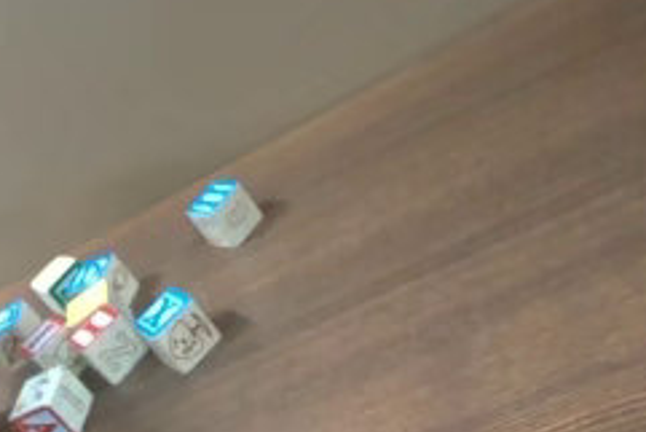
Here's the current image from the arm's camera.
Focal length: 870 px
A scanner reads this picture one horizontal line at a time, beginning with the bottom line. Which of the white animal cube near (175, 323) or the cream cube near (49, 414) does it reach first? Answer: The cream cube.
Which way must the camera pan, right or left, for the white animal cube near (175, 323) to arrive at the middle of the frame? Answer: Left.
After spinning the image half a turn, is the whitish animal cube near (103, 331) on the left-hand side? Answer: No.
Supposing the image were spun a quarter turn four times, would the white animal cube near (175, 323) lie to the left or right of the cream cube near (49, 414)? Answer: Right.
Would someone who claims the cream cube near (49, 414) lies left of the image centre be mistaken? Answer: No.
